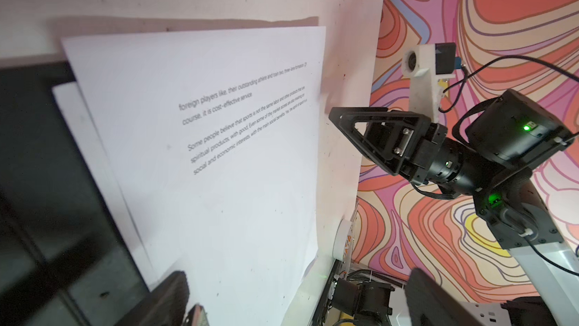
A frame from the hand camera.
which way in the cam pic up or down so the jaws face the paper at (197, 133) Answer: Shift up, then it points at the paper at (197, 133).
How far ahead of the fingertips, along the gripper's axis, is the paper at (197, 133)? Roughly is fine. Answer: Still 2 in.
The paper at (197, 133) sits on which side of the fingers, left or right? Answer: Should be left.
